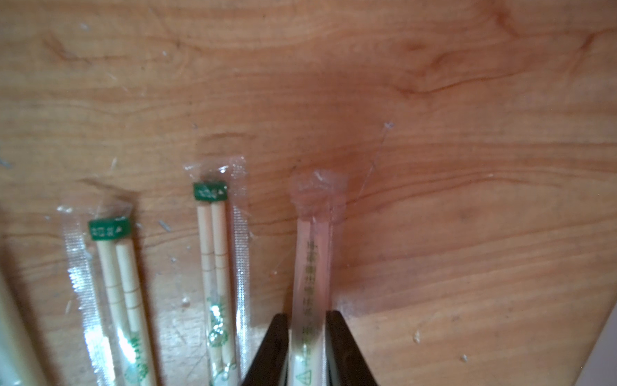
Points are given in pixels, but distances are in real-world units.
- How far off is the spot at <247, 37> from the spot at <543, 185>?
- around 13.6 centimetres
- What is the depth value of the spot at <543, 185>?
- around 10.3 centimetres
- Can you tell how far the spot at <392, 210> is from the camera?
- around 9.8 centimetres
